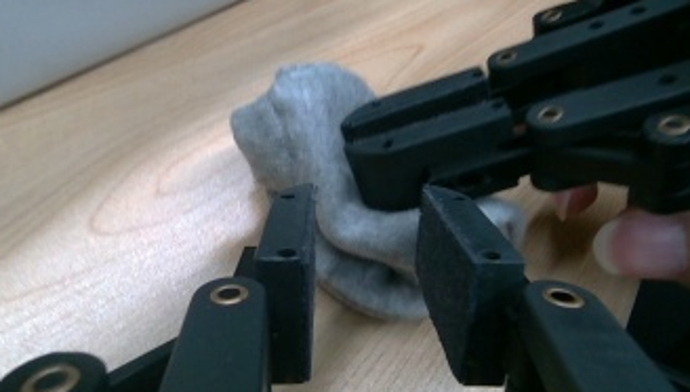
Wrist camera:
> Depth of the spot at pixel (131, 294) from the viewer?
The spot at pixel (131, 294) sits 0.115 meters from the camera.
> depth from camera for the spot at pixel (400, 36)
From the viewpoint of this photo, the spot at pixel (400, 36) is 0.231 meters away.
> Report the point-to-point distance between the spot at pixel (135, 319) and the spot at pixel (630, 296).
Measured point to point, the spot at pixel (135, 319) and the spot at pixel (630, 296) are 0.166 meters apart.
